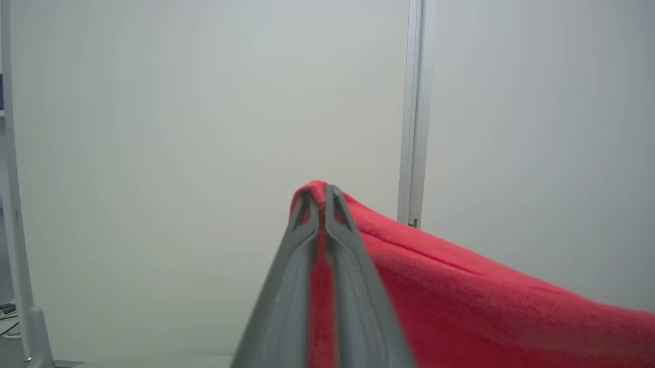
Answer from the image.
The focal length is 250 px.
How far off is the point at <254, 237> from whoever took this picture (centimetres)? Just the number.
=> 62.3
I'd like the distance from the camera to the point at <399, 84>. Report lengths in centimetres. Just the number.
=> 60.5
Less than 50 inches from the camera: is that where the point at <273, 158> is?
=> Yes.
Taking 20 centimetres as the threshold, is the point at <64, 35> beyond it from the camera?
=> Yes.
